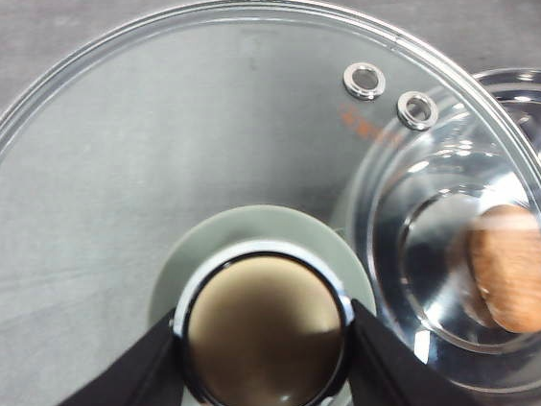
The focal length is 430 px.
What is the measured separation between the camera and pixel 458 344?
13.54 inches

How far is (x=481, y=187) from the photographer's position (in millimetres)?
372

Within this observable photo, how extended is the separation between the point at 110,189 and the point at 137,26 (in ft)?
1.011

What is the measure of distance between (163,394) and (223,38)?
1.475 feet

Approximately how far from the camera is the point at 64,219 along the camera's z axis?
436 millimetres

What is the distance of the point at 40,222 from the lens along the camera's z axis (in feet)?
1.430

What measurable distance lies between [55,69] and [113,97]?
33.2 cm

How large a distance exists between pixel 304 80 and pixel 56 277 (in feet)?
1.036

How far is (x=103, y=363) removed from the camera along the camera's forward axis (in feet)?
1.299

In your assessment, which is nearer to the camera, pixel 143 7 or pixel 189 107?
pixel 189 107

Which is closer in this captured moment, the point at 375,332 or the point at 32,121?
the point at 375,332

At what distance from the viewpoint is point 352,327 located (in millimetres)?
107

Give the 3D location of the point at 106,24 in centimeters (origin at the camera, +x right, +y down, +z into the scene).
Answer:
(-18.3, -20.0, 49.5)

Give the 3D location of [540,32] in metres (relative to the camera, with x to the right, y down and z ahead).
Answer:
(0.284, -0.179, 0.461)

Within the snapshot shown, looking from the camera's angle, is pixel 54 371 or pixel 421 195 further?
pixel 54 371

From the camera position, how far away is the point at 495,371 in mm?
332

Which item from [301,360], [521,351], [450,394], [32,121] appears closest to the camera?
[450,394]

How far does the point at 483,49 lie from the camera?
1.505 ft

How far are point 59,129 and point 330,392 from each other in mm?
448

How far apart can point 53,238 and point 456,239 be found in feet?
1.231

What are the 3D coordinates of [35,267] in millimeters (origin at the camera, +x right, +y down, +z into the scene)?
(-227, 62, 423)

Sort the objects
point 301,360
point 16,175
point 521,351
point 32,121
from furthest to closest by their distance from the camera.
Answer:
1. point 16,175
2. point 521,351
3. point 32,121
4. point 301,360

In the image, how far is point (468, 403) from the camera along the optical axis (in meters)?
0.075
